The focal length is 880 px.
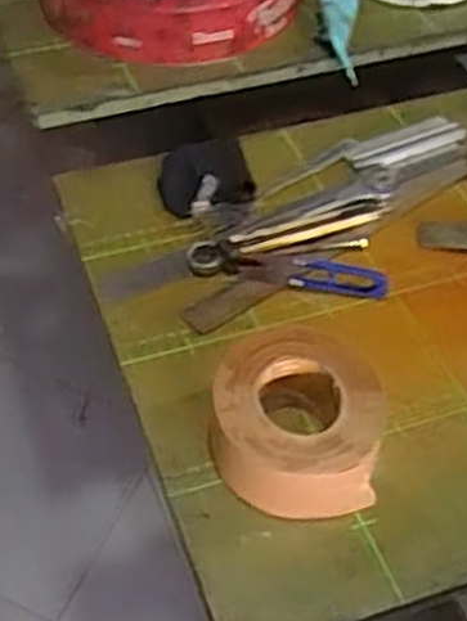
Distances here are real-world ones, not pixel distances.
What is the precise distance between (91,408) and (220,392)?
3.858ft

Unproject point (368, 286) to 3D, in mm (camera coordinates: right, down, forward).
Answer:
(93, -18, 622)

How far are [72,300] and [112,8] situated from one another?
3.491 feet

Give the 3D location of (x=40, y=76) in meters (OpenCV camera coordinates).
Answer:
(-0.179, -0.218, 0.796)

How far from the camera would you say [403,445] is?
0.554m

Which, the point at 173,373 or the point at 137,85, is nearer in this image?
the point at 173,373

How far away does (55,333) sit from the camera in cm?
174.7

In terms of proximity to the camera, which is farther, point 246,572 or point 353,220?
point 353,220

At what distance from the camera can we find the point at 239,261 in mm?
630

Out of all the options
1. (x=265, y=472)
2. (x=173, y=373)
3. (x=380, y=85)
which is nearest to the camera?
(x=265, y=472)

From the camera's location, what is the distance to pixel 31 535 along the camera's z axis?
1.511 meters

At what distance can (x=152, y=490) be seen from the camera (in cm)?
152.5

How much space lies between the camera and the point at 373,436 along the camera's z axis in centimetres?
49.7

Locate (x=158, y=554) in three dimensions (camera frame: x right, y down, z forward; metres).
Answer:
(-0.122, 0.392, 1.440)

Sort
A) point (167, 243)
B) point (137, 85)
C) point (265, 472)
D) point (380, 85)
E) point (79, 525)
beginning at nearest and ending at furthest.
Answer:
point (265, 472) → point (167, 243) → point (137, 85) → point (380, 85) → point (79, 525)

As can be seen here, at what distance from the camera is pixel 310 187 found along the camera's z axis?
2.306 feet

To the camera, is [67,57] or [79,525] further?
[79,525]

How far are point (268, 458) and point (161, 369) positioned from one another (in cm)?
12.7

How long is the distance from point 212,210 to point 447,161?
0.197 m

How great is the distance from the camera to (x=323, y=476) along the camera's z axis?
0.486 meters

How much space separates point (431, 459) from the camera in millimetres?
551

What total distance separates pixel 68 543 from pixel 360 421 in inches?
43.34

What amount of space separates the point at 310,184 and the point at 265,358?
0.737 ft
